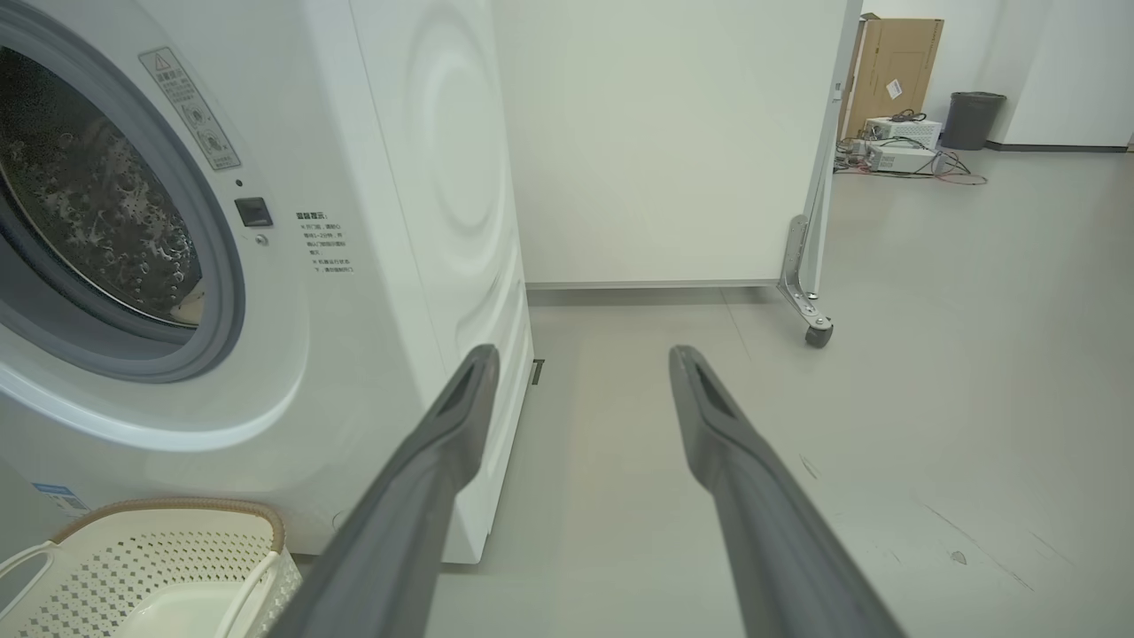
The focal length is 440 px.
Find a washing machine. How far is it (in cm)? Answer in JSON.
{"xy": [261, 267], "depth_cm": 34.5}
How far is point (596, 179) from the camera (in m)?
0.895
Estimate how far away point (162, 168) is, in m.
0.300
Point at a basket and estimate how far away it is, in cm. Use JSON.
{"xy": [171, 568], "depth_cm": 53.4}
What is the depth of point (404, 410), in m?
0.398
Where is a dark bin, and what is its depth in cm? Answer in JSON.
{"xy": [974, 107], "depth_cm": 220.8}
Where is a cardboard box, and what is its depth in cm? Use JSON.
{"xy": [896, 42], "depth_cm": 225.9}
